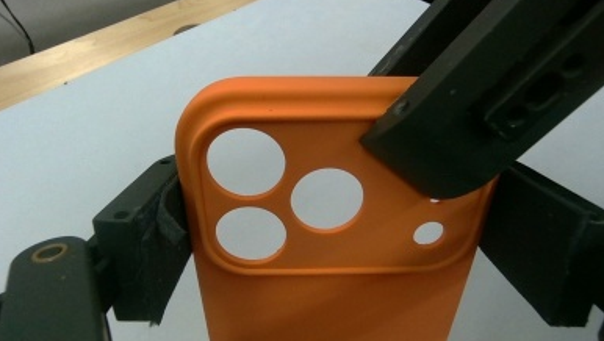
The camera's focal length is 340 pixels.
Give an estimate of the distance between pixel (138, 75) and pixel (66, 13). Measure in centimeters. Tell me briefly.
~177.0 centimetres
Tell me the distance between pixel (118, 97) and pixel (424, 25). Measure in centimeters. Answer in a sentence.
They're about 29.5 centimetres apart.
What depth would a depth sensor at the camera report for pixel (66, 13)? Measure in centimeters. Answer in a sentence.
It's roughly 161.5 centimetres from the lens.
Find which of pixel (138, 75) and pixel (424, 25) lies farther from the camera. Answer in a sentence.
It's pixel (138, 75).
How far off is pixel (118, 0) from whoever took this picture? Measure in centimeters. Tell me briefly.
Somewhere near 170.9 centimetres.
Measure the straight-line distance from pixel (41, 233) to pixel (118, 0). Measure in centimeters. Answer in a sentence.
I'd say 191.7 centimetres.
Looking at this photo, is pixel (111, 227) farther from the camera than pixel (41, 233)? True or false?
false
